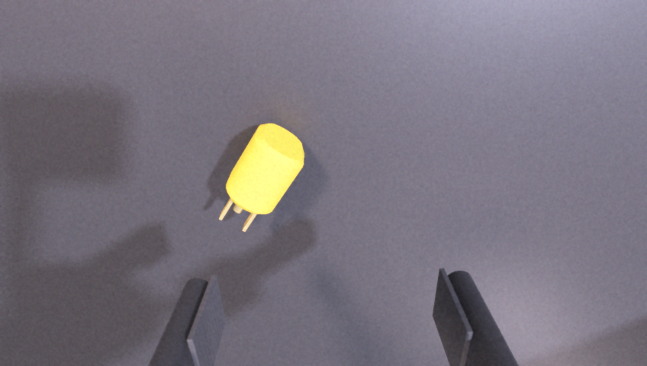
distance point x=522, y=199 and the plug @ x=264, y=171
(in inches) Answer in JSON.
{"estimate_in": 5.9}

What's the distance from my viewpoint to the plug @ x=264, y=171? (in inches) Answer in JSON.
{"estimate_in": 6.2}

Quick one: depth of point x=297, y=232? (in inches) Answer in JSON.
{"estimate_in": 8.5}

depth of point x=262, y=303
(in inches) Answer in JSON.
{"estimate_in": 9.5}

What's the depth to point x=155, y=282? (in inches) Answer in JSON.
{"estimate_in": 9.1}

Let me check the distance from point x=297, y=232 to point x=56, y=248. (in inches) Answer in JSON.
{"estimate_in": 5.5}

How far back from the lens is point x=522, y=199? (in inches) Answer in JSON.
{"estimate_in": 8.3}

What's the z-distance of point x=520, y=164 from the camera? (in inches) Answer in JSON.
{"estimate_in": 7.9}

